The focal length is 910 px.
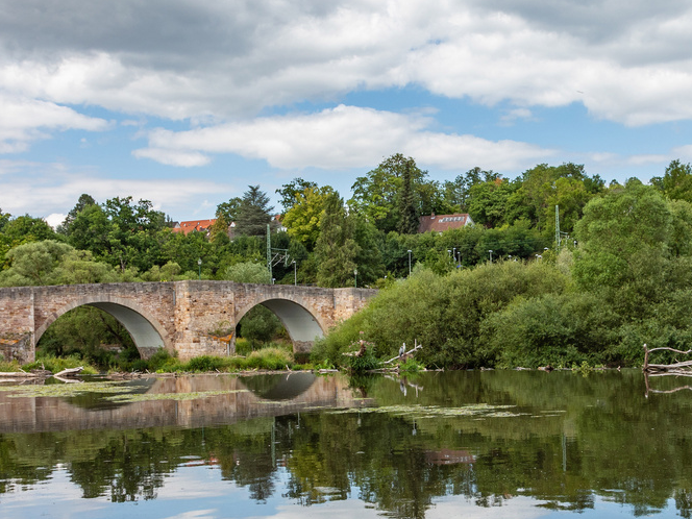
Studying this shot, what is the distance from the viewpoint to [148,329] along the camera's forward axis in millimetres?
44404

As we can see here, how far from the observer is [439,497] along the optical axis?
8314 millimetres

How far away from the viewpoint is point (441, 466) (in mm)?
10089

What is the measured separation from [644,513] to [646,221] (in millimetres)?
23574

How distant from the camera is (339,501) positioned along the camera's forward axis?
8441mm

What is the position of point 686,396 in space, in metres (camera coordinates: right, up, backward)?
(7.18, -2.89, -18.45)

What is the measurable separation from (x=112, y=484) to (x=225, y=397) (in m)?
13.4

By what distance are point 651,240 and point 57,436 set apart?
21.3 meters

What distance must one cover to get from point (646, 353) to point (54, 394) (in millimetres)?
16853

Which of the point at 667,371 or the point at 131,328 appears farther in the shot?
the point at 131,328

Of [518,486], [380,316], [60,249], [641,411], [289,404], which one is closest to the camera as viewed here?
[518,486]

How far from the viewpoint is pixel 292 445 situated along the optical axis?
41.5ft

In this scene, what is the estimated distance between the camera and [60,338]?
45.4 meters

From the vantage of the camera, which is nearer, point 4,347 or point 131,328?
point 4,347

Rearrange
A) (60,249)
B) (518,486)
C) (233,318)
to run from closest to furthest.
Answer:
(518,486)
(233,318)
(60,249)

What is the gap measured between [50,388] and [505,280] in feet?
51.9

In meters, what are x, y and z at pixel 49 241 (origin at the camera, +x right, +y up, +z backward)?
(-17.82, 1.01, -56.62)

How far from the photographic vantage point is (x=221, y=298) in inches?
1706

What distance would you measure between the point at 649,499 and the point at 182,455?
634cm

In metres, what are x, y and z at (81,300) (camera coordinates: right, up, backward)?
(-11.58, -1.88, -41.04)

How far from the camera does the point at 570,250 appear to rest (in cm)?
3911

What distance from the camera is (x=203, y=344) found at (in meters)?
42.6

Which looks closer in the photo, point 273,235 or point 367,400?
point 367,400
